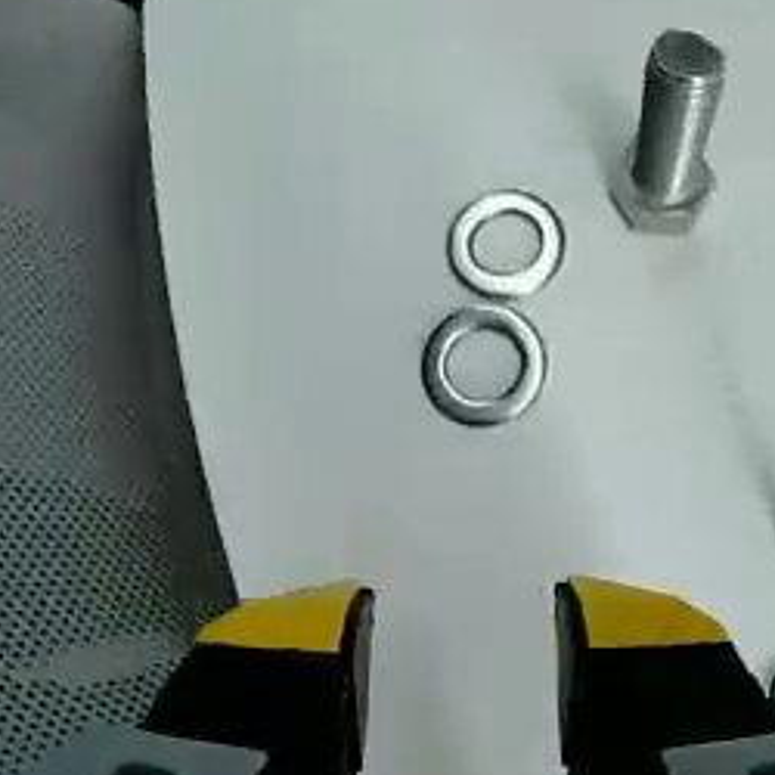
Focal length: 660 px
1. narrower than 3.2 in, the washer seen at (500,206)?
yes
